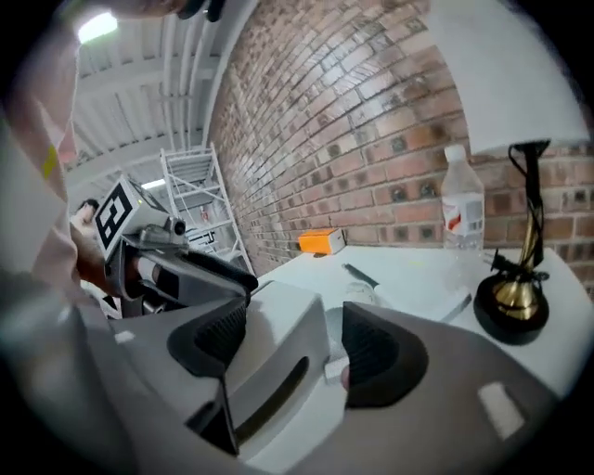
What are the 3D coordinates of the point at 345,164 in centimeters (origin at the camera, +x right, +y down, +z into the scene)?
(16.8, -22.8, 41.7)

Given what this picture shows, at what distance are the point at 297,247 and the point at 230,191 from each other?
1.113 metres

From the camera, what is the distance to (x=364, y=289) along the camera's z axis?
0.185 meters

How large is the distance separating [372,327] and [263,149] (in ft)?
2.897

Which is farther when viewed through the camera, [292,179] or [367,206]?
[292,179]

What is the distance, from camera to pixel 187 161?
131.3 cm

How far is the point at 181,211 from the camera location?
6.141 feet

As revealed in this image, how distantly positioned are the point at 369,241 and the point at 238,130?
1125 mm

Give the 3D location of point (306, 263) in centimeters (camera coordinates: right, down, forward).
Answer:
(4.4, 10.1, 48.6)

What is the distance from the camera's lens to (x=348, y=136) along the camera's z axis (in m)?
0.370

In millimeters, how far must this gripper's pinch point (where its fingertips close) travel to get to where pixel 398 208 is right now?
400

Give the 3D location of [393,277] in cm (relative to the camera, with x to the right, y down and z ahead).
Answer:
(21.5, 9.5, 26.2)

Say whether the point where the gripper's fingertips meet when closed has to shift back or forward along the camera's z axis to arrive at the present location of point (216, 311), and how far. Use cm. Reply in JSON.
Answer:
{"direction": "back", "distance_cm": 4.3}

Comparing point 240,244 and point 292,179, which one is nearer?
point 292,179

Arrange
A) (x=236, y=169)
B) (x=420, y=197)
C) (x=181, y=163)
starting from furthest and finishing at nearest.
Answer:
1. (x=181, y=163)
2. (x=236, y=169)
3. (x=420, y=197)

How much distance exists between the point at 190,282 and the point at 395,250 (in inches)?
18.43

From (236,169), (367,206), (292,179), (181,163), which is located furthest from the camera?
(181,163)

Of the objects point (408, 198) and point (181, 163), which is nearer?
point (408, 198)

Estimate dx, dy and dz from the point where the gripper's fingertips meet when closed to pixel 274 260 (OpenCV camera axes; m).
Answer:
(-0.155, 0.157, 1.013)

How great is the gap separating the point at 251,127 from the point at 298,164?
0.501 meters

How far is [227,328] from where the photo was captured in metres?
0.064

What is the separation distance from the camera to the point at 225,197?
1498mm

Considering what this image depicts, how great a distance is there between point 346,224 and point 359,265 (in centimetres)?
18.5

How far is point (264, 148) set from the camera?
719 mm

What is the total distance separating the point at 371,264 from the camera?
13.41 inches

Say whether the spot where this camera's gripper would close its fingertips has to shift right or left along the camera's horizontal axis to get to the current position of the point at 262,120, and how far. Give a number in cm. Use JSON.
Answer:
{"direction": "left", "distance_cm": 16.9}

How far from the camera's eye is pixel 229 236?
2.137 meters
